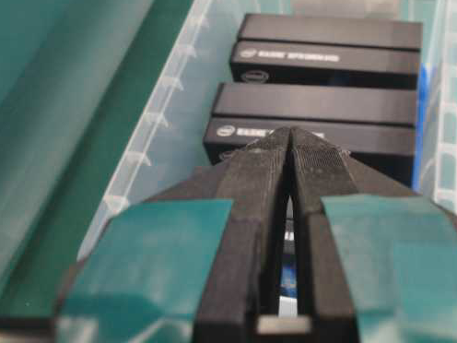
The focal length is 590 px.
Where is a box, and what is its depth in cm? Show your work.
Pixel: (258, 62)
Opposite edges: (230, 61), (418, 68)
Size in pixels = √((418 - 230)² + (68 - 61)²) = 188 px
Actual size ≈ 14.4 cm
Distance from the camera = focal length × actual size / size in pixels = 590 × 14.4 / 188 = 45.2 cm
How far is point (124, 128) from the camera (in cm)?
58.1
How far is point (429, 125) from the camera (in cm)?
39.0
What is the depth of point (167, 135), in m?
0.386
